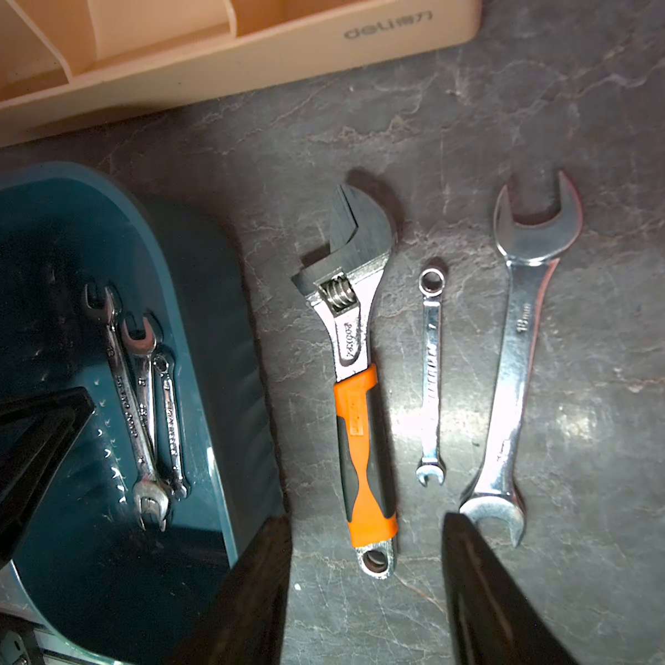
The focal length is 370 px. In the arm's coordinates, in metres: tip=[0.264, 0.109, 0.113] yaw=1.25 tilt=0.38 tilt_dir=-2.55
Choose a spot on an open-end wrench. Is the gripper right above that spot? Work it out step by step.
Open-end wrench: pixel (163, 358)
Where the gripper would land: (426, 386)
Error right in the picture ≈ -0.164 m
Error up in the picture ≈ -0.001 m
Picture right, in the arm's axes = (cos(yaw), sin(yaw)) = (cos(1.25), sin(1.25)) = (0.315, 0.949)
Picture up, in the arm's axes = (-sin(yaw), cos(yaw)) = (-0.949, 0.315)
Move = error right × picture right + error up × picture up = -0.164 × (0.315, 0.949) + (-0.001) × (-0.949, 0.315) = (-0.051, -0.156) m
Goal = tip + move = (0.264, 0.109) + (-0.051, -0.156) = (0.213, -0.047) m
Length of the move = √((-0.051)² + (-0.156)²) = 0.164 m
Lined up (within 0.02 m)? 0.164 ≥ 0.02, so no
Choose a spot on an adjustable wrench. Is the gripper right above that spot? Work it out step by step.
Adjustable wrench: pixel (336, 285)
Where the gripper would land: (426, 386)
Error right in the picture ≈ -0.045 m
Error up in the picture ≈ 0.048 m
Picture right, in the arm's axes = (cos(yaw), sin(yaw)) = (cos(1.25), sin(1.25)) = (0.315, 0.949)
Picture up, in the arm's axes = (-sin(yaw), cos(yaw)) = (-0.949, 0.315)
Move = error right × picture right + error up × picture up = -0.045 × (0.315, 0.949) + 0.048 × (-0.949, 0.315) = (-0.060, -0.028) m
Goal = tip + move = (0.264, 0.109) + (-0.060, -0.028) = (0.204, 0.081) m
Length of the move = √((-0.060)² + (-0.028)²) = 0.066 m
Lined up (within 0.02 m)? 0.066 ≥ 0.02, so no
